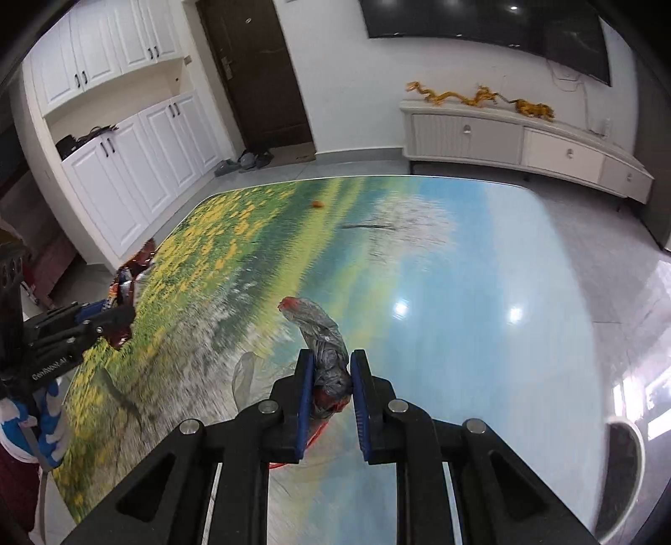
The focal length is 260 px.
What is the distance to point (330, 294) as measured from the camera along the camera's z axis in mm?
218

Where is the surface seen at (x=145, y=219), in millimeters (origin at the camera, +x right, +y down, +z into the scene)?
(-1362, -532, 1472)

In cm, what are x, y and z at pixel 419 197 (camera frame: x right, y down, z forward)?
(10.7, -11.5, 28.6)

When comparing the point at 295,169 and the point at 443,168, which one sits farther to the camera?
the point at 295,169

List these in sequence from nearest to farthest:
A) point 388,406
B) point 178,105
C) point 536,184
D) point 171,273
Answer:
point 388,406, point 171,273, point 536,184, point 178,105

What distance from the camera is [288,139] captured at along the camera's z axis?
207.7cm

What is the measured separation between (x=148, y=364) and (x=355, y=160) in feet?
5.473

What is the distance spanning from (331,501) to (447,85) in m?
1.613

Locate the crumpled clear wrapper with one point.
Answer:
(323, 340)

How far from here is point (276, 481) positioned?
0.127 meters

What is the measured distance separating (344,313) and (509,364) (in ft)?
0.430

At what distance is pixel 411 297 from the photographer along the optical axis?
7.75 inches

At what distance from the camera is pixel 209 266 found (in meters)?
0.289

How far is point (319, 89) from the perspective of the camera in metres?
1.201

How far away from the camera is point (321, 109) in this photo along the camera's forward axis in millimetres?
1311

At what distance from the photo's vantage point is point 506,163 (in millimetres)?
985

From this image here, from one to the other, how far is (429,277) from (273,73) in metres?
2.376

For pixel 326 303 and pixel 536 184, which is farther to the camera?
pixel 536 184
